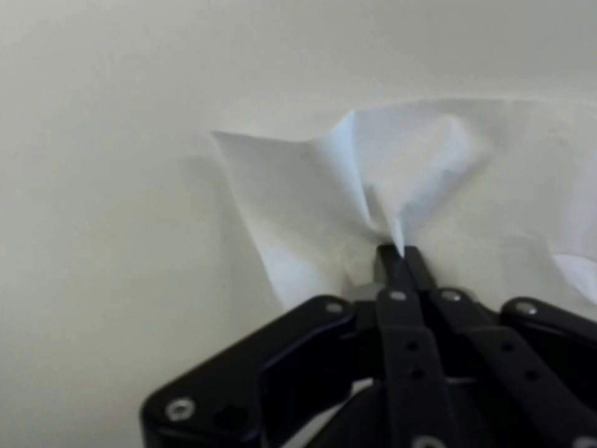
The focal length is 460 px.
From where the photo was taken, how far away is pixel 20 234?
0.562ft

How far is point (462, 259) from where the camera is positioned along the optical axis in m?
0.166

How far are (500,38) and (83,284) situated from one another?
17.7 centimetres

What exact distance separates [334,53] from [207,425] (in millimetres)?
128

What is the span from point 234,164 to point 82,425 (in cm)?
11.8

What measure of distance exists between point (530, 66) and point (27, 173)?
0.607 feet

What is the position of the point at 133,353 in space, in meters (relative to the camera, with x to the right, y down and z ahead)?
(-0.063, 0.049, 0.177)

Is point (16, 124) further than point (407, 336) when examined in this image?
Yes

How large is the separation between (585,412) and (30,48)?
0.191 metres

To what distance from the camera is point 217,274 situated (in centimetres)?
17.3

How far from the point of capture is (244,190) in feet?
0.547

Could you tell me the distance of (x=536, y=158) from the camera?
163 mm

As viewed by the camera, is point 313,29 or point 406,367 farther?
point 313,29

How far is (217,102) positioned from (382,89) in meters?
0.060

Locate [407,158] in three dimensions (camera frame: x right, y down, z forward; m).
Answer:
(0.039, -0.023, 0.161)

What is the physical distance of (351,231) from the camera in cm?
16.5

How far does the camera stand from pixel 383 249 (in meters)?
0.162

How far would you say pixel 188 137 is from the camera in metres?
0.166

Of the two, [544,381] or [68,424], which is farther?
[68,424]

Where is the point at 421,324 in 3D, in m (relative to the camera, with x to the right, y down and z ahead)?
(0.029, 0.024, 0.108)

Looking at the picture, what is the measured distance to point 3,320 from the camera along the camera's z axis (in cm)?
17.5
